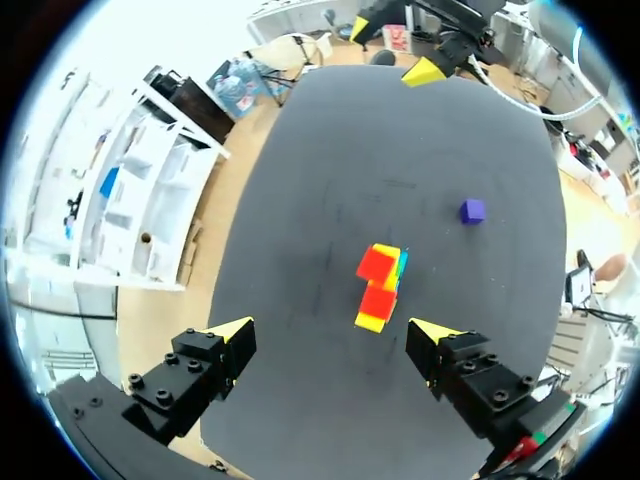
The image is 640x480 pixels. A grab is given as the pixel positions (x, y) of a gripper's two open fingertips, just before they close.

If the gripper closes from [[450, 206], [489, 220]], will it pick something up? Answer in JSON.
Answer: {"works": true}

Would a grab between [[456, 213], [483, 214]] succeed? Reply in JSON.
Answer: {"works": true}

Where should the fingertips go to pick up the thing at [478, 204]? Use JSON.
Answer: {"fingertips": [[450, 219], [488, 212]]}

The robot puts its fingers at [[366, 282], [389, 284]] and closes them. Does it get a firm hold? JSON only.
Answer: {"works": false, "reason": "too_narrow"}

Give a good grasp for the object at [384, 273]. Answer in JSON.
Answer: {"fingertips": [[356, 290], [404, 293]]}

